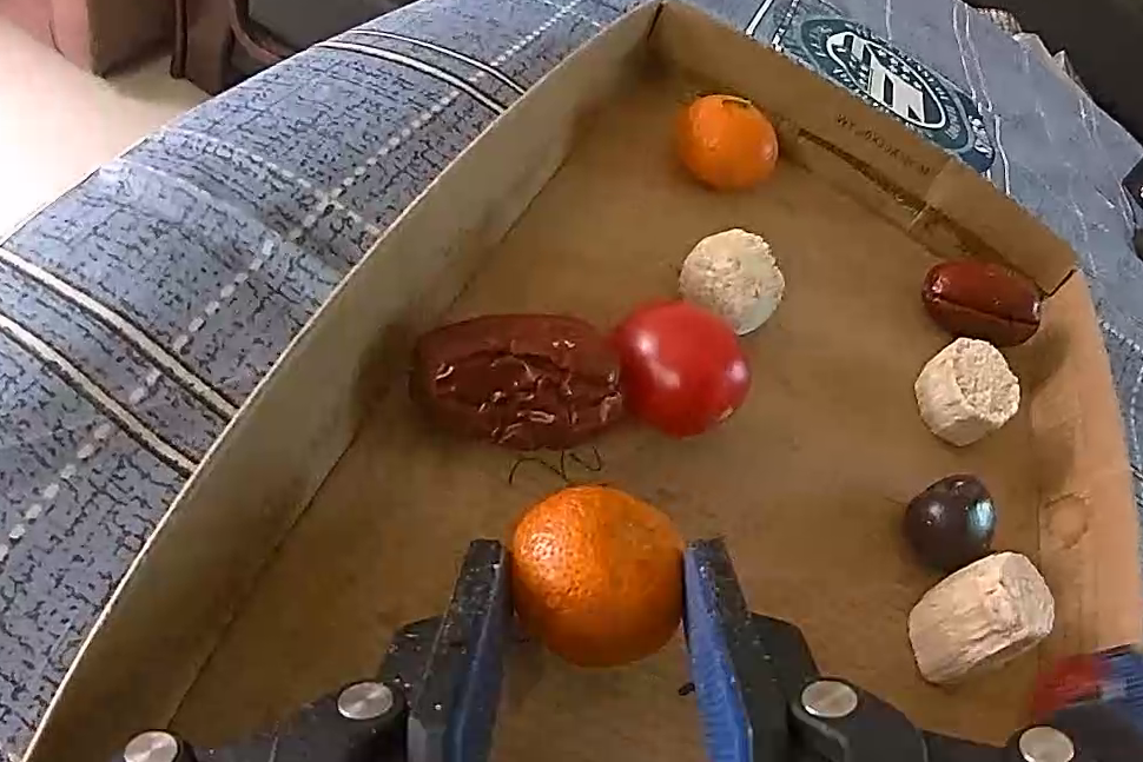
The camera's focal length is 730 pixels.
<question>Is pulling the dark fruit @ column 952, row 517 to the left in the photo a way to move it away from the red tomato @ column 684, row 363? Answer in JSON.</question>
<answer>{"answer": "no"}</answer>
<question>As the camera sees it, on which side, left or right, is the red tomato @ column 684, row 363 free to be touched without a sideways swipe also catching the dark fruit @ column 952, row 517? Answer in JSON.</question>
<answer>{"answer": "left"}</answer>
